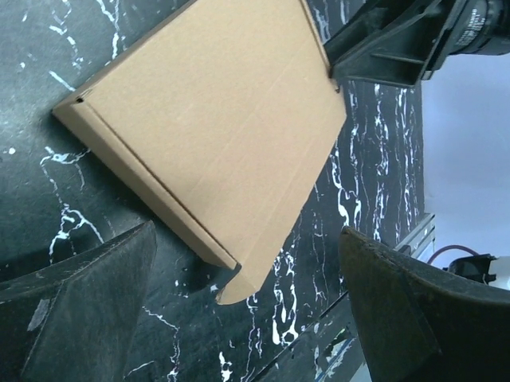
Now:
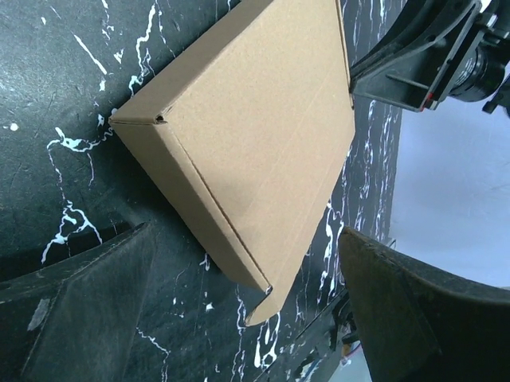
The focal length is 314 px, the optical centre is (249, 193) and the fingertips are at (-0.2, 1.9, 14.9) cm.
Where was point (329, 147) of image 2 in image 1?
[305, 129]
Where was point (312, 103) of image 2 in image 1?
[274, 86]
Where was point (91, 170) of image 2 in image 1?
[81, 177]
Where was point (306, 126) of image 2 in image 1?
[268, 108]
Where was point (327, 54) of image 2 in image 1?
[289, 38]
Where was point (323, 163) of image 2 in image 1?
[299, 145]
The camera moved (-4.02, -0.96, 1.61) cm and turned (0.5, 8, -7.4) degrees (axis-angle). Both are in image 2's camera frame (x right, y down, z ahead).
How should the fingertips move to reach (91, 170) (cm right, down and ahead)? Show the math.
Match in image 1: (81, 177)
Lens distortion: small
Corrected for the turn = (81, 177) rotated by (-0.5, -8, 7.4) degrees = (24, 152)
Shift in x = 24 - 91 = -67 px
Pixels from centre = 24 - 249 = -225 px
Depth = (focal length × move right - pixels from centre × move ahead) / shift = (314 × (-4.02) - (-225) × 1.61) / (-67) = (-1262.28 - (-362.25)) / (-67) = -900.03 / (-67) = 13.4 cm
Right of the camera = (x - centre x) × depth / focal length = (91 - 249) × 13.4 / 314 = -6.7 cm
Down from the camera = (y - centre y) × depth / focal length = (170 - 193) × 13.4 / 314 = -1.0 cm
Offset = (right, down, depth) - fingertips = (-6.7, -1.0, 13.4) - (-0.2, 1.9, 14.9) = (-6.5, -2.9, -1.5) cm
Between the fingers? no
